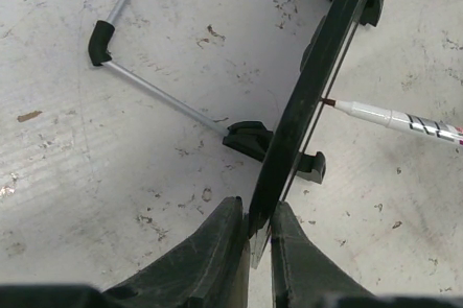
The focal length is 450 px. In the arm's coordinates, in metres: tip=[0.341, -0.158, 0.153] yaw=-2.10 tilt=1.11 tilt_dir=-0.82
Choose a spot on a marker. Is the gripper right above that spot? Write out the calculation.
Marker: at (400, 121)
Where the gripper would land: (148, 214)
Gap right in the image: about 0.098 m
Gap up in the image: about 0.048 m
Image right, in the arm's axes = (cos(yaw), sin(yaw)) = (cos(-2.10), sin(-2.10)) = (-0.505, -0.863)
Image up, in the arm's axes = (-sin(yaw), cos(yaw)) = (0.863, -0.505)
Move = gap right * image right + gap up * image up = 0.098 * (-0.505, -0.863) + 0.048 * (0.863, -0.505) = (-0.008, -0.109) m
Target = tip + move = (0.341, -0.158) + (-0.008, -0.109) = (0.333, -0.267) m
Distance to move = sqrt((-0.008)^2 + (-0.109)^2) = 0.109 m
Lined up (within 0.02 m)? 0.109 >= 0.02, so no
